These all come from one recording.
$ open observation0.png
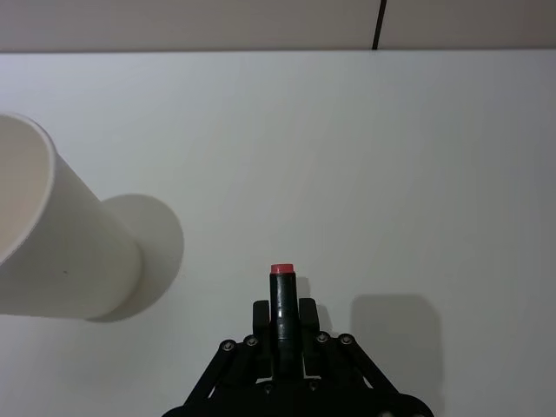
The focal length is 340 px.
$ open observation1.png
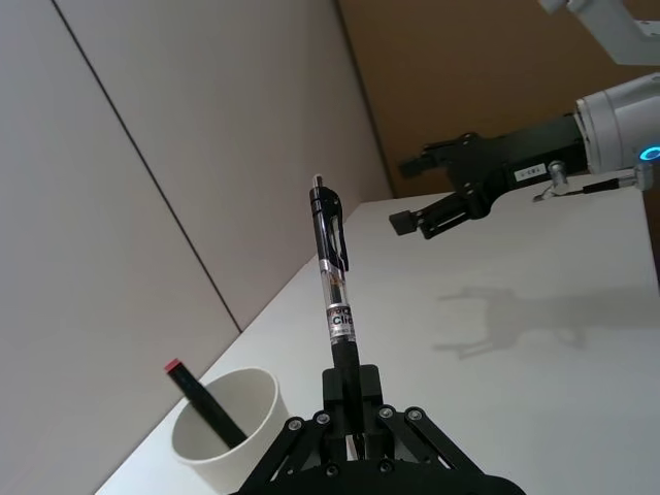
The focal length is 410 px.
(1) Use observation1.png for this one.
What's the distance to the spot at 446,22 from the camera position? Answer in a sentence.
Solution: Its depth is about 72.3 centimetres.
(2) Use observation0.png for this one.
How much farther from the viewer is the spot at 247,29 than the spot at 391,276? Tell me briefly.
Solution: Something like 7.7 centimetres.
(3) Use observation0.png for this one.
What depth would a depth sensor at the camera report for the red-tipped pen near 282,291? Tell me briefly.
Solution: About 15.3 centimetres.
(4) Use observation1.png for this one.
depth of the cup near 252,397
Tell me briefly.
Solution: Roughly 33.7 centimetres.
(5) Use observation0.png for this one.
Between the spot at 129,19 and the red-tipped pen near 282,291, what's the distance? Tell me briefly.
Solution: About 27.7 centimetres, straight-line.
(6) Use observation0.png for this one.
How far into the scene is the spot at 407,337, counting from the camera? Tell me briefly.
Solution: About 20.4 centimetres from the camera.
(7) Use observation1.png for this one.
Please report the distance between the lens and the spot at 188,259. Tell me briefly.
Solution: 53.1 centimetres.
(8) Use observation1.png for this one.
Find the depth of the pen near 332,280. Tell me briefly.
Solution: 17.9 centimetres, roughly.
